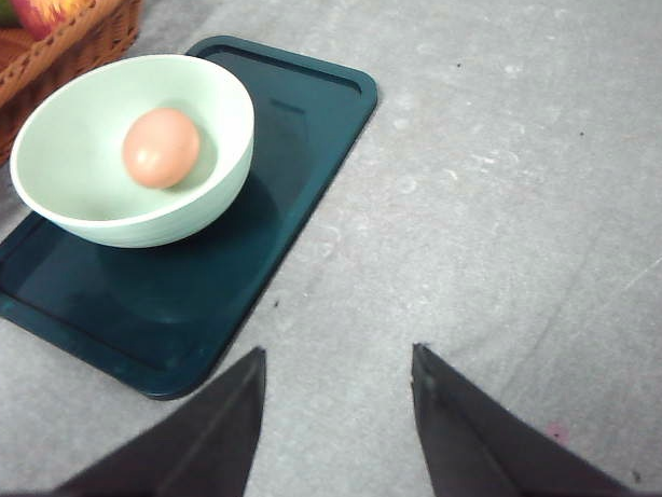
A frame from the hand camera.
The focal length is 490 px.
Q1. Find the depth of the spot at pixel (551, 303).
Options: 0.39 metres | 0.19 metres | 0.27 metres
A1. 0.27 metres

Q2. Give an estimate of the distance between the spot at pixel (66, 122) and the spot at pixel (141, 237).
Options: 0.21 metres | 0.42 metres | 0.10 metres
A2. 0.10 metres

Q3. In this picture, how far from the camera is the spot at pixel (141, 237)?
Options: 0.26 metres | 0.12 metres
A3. 0.26 metres

